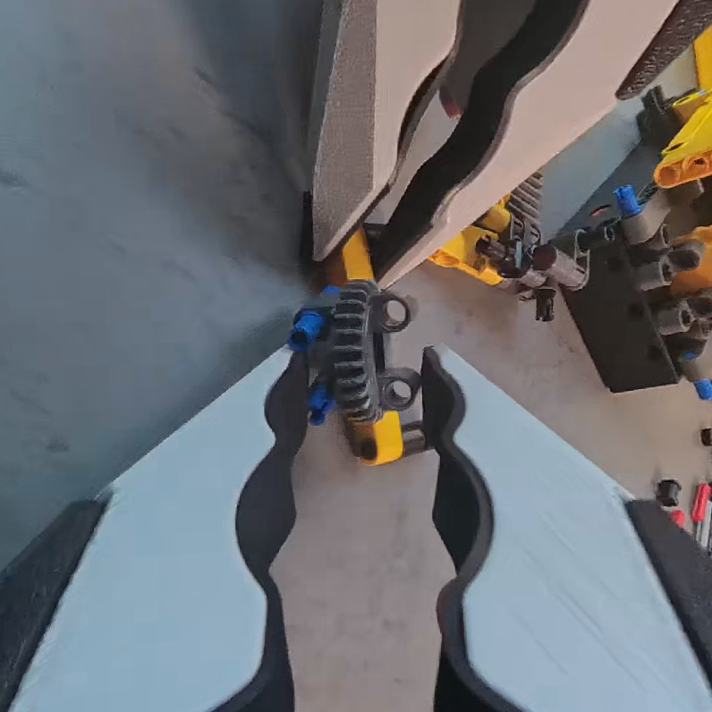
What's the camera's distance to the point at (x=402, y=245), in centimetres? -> Maybe 16.1 cm.
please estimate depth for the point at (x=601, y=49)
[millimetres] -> The depth is 148 mm.
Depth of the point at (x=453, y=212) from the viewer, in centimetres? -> I'd say 15.7 cm.
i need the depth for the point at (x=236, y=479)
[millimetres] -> The point at (x=236, y=479) sits about 96 mm away.
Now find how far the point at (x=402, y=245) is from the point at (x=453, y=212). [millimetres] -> roughly 13 mm
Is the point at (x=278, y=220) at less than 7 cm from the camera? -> Nope
